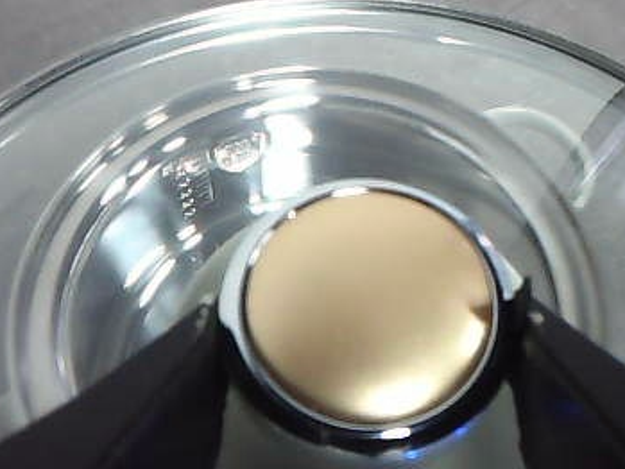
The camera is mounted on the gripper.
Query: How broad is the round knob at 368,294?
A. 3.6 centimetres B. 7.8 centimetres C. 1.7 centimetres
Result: A
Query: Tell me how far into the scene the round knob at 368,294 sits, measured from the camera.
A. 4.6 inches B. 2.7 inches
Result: A
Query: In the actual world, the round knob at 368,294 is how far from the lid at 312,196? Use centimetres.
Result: 2.0 centimetres
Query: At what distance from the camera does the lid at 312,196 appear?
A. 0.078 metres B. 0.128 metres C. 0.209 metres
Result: B
